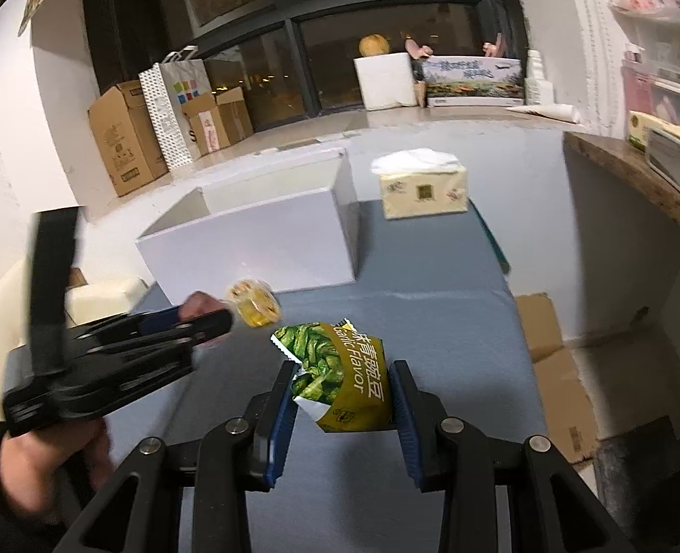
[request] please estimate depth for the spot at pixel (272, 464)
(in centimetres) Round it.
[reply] ~6cm
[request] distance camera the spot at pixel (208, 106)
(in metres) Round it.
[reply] ~0.79m
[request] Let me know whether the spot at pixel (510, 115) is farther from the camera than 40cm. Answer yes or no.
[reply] Yes
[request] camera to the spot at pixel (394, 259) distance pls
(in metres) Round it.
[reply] ~0.37m
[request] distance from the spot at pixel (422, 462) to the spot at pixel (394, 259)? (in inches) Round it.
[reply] ~13in
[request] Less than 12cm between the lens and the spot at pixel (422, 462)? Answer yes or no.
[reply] Yes
